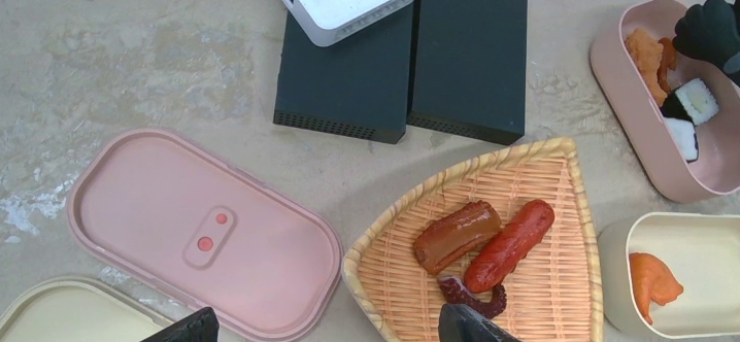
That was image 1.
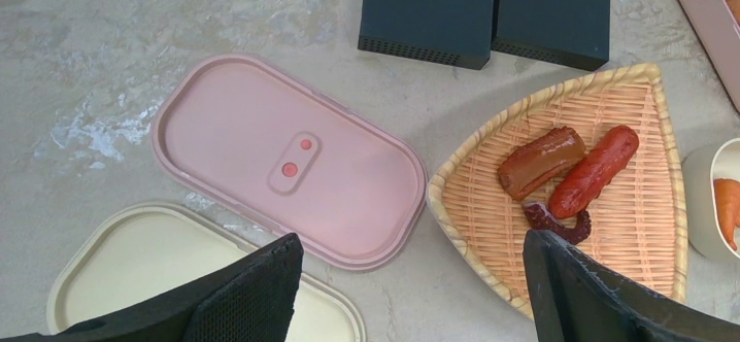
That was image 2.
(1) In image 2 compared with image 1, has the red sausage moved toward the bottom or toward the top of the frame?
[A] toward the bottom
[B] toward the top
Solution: B
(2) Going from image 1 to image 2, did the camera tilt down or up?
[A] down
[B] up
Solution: A
